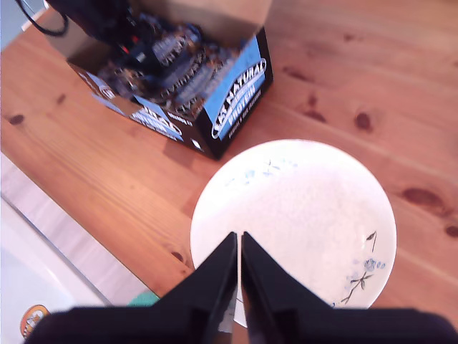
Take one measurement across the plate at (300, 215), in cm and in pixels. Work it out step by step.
True size: about 19.2 cm
Edges: (203, 190), (395, 243)
Size in pixels = sqrt((395 - 203)^2 + (243 - 190)^2) = 199 px
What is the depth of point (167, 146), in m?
0.444
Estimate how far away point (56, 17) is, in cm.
43.3
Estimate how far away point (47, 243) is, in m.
0.414
